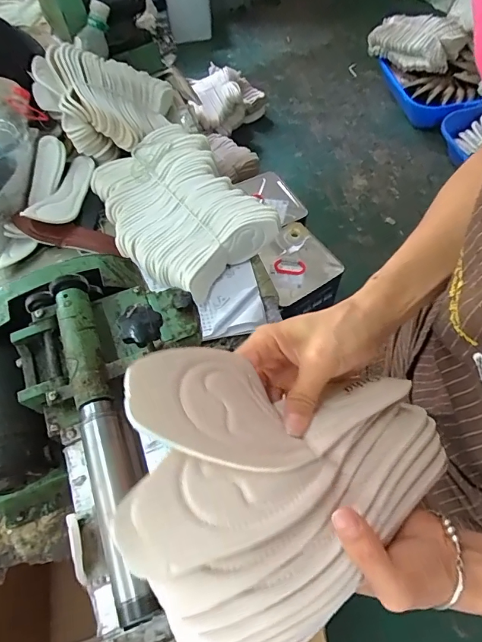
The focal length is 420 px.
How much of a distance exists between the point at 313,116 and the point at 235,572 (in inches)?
87.99

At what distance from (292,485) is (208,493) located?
0.049 metres

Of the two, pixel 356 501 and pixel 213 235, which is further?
pixel 213 235

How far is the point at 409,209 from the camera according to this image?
1.771 metres

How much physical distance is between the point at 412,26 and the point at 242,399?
225.6cm

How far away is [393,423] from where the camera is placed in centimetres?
30.9

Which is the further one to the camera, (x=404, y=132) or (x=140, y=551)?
(x=404, y=132)

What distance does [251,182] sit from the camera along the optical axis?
1406 mm

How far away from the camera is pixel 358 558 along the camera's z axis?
0.740ft

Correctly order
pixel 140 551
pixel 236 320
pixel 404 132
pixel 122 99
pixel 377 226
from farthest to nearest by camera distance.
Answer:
pixel 404 132
pixel 377 226
pixel 122 99
pixel 236 320
pixel 140 551

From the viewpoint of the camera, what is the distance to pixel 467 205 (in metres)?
0.334

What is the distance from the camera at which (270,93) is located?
2.188 m

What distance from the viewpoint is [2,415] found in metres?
0.464

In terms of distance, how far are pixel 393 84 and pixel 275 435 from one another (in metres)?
2.147

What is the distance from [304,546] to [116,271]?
391mm

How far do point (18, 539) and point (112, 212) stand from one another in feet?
1.906

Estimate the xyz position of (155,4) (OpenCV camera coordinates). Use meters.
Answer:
(-0.473, -1.746, 2.314)

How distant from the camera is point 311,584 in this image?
22.7cm

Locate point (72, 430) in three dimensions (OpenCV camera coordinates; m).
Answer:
(-0.171, 0.111, 0.424)

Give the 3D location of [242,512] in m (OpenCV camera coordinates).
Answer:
(0.001, 0.104, 0.227)

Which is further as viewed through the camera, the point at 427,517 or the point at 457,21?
the point at 457,21

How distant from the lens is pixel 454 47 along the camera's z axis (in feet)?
6.135

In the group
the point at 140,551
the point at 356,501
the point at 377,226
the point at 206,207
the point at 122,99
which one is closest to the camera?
the point at 140,551
